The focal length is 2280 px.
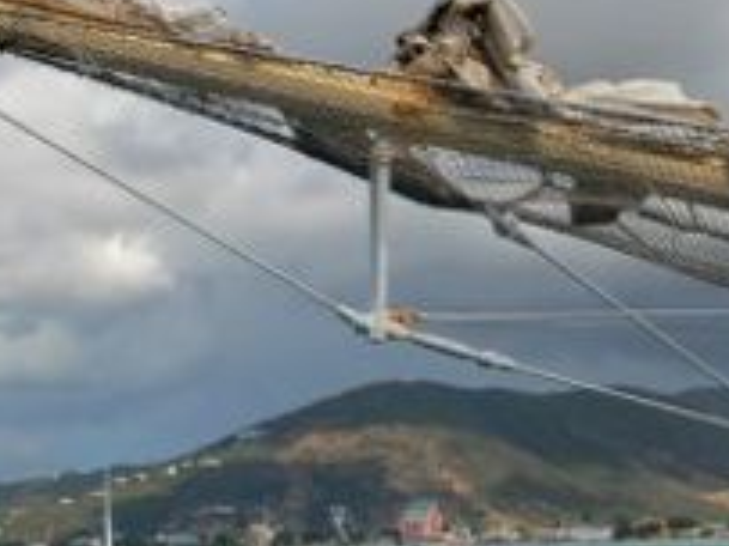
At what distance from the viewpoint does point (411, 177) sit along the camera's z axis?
16.7 m

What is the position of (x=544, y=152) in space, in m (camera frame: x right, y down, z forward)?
(1.32, -0.88, 16.64)

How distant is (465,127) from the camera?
16432 millimetres

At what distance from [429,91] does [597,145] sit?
1343 mm

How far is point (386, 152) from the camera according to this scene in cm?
1629

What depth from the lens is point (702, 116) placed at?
17.0 metres

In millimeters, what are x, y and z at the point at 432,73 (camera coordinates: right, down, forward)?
(494, -1442, 16419)

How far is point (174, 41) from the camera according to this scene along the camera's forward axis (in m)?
15.9

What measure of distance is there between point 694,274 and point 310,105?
3471mm

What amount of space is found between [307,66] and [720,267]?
147 inches

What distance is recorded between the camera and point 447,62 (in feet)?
53.7

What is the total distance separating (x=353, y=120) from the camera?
1624cm

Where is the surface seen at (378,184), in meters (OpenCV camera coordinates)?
(0.10, -0.63, 16.33)

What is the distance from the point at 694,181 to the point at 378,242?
2.58 metres

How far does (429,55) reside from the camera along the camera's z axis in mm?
16445

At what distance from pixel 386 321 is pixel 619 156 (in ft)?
8.05

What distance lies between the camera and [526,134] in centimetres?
1657
